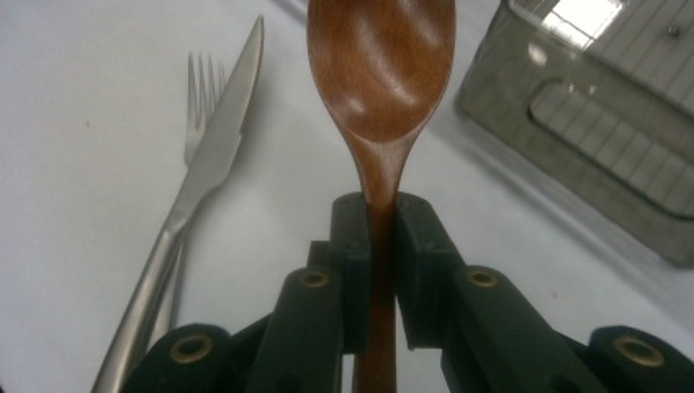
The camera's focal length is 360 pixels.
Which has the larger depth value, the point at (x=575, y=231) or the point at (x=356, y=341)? Probably the point at (x=575, y=231).
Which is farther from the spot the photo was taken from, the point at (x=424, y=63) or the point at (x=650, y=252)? The point at (x=650, y=252) lies farther out.
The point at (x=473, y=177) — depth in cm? Depth: 19.5 cm.
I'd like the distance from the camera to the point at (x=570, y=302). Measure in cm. About 17.7 cm from the camera.
